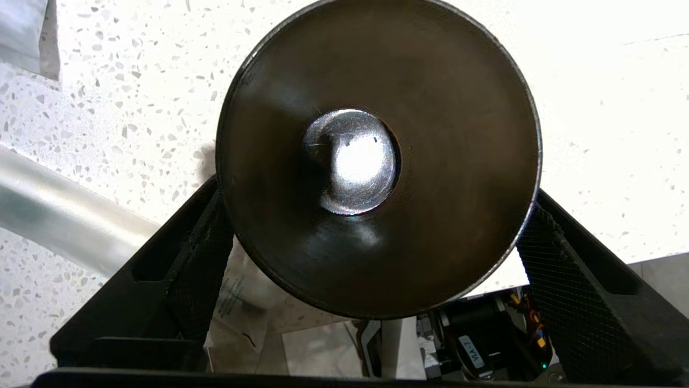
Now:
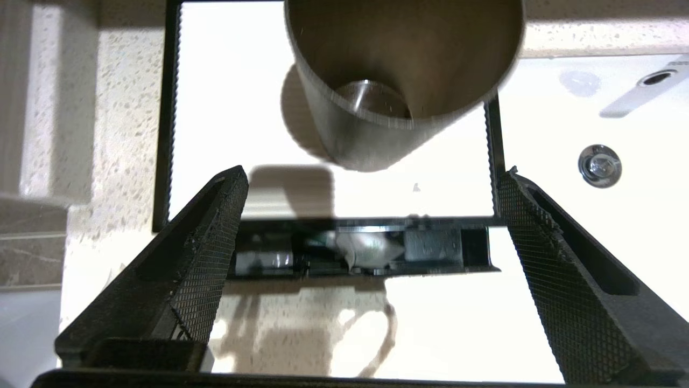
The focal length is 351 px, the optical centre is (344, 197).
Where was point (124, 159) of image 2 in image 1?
out of view
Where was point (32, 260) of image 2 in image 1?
out of view
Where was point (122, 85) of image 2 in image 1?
out of view
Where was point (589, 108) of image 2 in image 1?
out of view
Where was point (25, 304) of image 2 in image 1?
out of view
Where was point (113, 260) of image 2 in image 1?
out of view
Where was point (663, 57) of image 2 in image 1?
out of view
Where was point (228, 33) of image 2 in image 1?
out of view
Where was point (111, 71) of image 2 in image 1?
out of view
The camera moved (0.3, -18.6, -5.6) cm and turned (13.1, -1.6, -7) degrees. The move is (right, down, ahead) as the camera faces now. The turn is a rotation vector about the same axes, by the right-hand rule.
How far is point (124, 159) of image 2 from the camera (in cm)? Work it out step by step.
In image 1: out of view, so can't triangulate
Estimated depth ≈ 27.8 cm
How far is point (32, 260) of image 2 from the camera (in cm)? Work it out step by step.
In image 1: out of view, so can't triangulate
Estimated depth ≈ 50.6 cm
